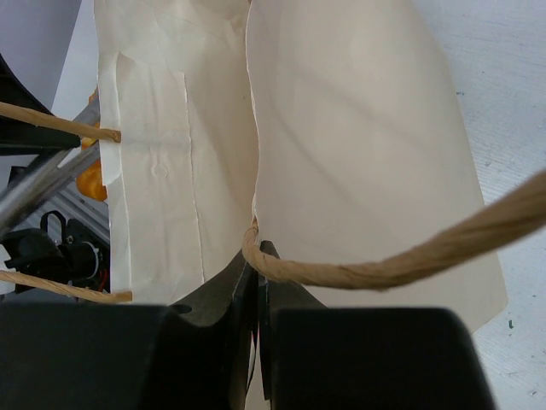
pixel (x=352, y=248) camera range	32.2 centimetres
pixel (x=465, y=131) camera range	33.9 centimetres
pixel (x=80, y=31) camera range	62.9 centimetres
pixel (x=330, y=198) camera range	32.4 centimetres
